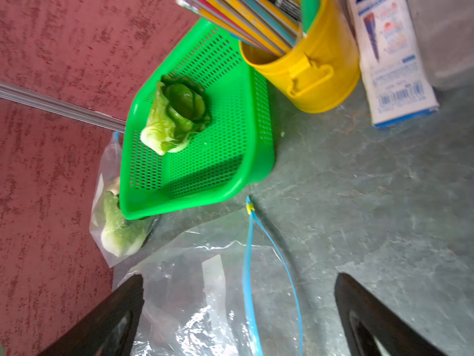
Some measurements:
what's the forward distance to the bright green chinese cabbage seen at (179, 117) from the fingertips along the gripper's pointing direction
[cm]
About 28.7 cm

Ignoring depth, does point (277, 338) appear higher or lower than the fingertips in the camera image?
Lower

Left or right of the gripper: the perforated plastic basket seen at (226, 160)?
Left

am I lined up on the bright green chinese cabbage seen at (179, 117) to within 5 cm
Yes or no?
No

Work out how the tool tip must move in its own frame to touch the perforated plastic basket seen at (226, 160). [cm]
Left: 2.0 cm; down: 5.2 cm; forward: 27.2 cm

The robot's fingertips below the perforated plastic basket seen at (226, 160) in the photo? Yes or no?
Yes

